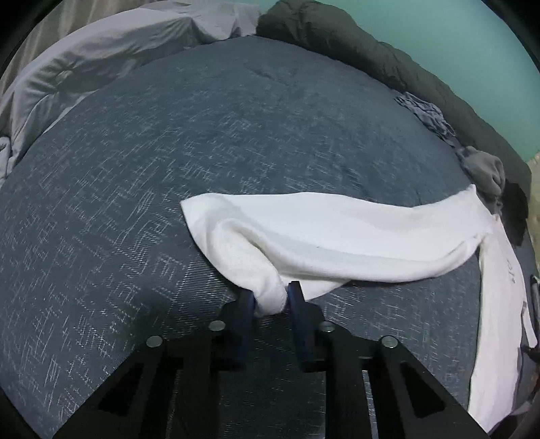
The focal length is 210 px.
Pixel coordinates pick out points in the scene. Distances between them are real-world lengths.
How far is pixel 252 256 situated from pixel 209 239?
26mm

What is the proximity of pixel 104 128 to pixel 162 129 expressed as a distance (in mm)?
83

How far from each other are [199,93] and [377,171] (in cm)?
24.9

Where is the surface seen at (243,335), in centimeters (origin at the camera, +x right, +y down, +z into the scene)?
(-1.0, 4.5, 7.2)

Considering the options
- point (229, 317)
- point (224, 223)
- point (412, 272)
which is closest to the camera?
point (229, 317)

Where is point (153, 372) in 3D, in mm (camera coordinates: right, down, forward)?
(-39, 49, 47)

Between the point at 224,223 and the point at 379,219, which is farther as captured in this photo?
the point at 379,219

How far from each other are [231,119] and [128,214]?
0.148 m

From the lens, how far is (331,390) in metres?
0.046

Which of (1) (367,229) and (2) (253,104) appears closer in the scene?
(1) (367,229)

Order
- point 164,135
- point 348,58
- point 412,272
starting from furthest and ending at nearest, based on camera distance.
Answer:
point 348,58 → point 164,135 → point 412,272

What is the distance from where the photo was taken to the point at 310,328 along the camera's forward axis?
0.077 m

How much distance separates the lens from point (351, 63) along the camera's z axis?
58.3cm

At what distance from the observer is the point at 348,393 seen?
42mm

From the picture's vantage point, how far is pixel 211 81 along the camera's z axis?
0.871 feet

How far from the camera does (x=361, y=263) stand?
12.9 centimetres

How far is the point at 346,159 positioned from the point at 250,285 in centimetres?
17.8

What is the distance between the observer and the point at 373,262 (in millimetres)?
133

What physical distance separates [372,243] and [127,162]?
217 mm

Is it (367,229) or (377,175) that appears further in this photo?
(377,175)

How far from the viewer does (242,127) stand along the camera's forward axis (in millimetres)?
204

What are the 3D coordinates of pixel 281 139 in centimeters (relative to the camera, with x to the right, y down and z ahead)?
(1.2, -8.3, 20.6)

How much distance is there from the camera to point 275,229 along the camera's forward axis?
129mm
